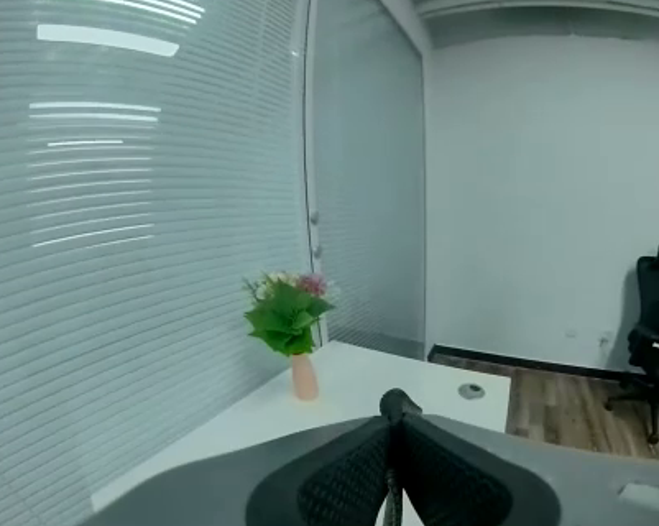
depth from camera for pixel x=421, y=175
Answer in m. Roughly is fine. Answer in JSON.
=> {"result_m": 1.59}
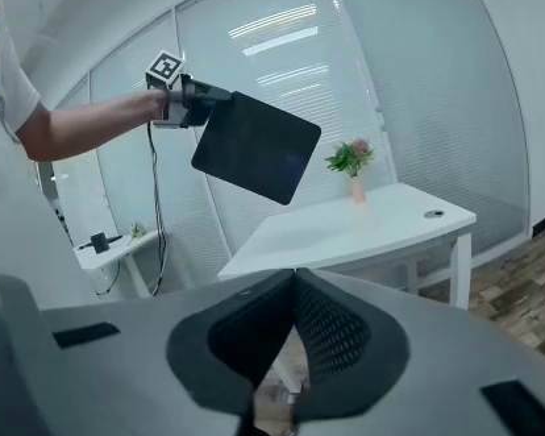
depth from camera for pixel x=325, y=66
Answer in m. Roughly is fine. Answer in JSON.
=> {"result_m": 0.88}
